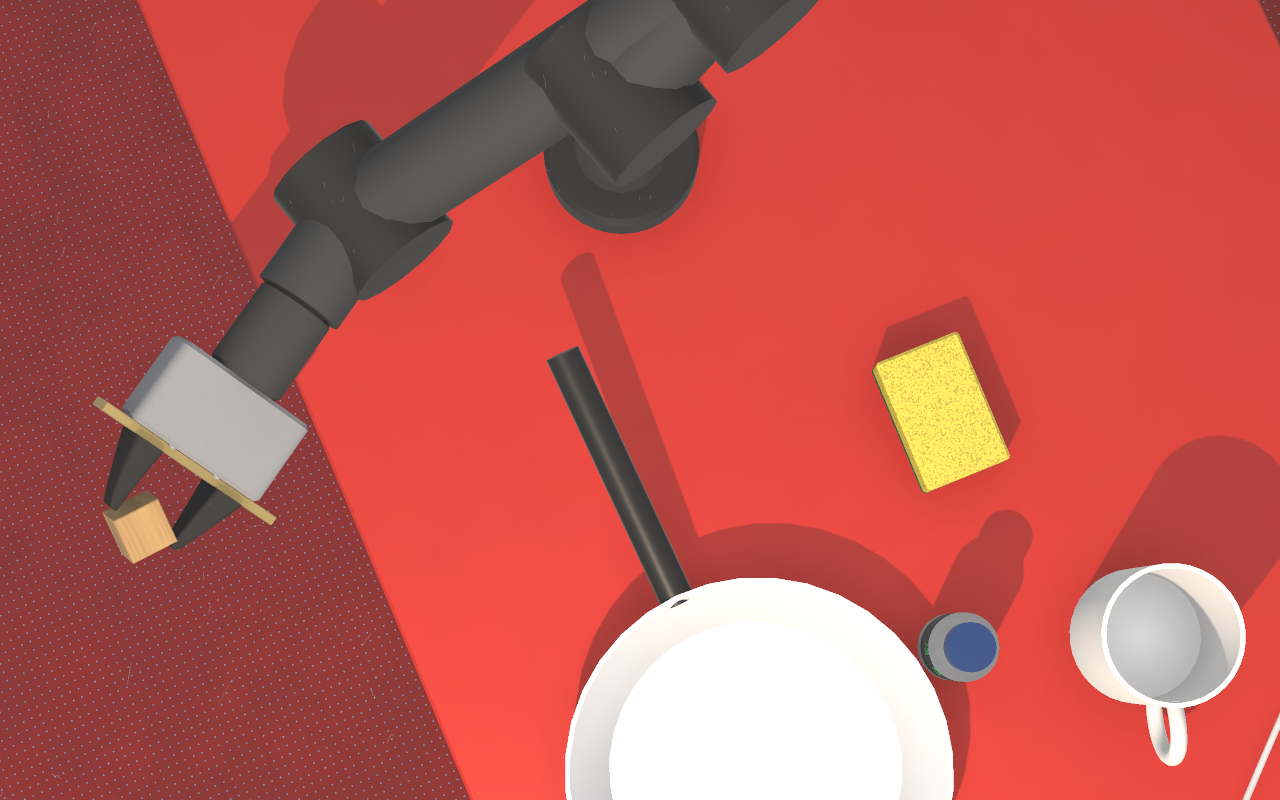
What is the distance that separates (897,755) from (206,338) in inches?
38.02

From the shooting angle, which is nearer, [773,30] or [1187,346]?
[773,30]

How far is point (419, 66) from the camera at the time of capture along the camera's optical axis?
4.843ft

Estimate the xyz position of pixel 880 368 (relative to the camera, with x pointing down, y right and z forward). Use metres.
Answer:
(-0.020, 0.153, 1.424)

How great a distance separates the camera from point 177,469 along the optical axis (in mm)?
2130

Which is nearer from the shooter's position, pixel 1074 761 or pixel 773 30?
pixel 773 30

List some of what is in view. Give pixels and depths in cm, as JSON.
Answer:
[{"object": "sponge", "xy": [940, 412], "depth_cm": 142.1}, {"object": "block", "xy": [140, 526], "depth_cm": 134.6}]

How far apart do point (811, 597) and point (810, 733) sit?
9.2 centimetres

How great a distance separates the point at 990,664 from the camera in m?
1.366

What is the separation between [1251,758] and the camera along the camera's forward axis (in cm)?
142.8

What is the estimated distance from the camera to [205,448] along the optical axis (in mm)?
1354

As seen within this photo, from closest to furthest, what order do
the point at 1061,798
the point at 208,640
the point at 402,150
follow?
1. the point at 402,150
2. the point at 1061,798
3. the point at 208,640

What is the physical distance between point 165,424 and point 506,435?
226mm

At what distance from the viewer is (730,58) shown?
1.202 metres

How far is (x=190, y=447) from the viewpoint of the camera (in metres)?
1.349

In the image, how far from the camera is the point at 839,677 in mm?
1430

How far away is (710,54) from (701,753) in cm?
46.1

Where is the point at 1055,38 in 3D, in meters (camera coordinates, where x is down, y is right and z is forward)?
(-0.238, 0.274, 1.479)
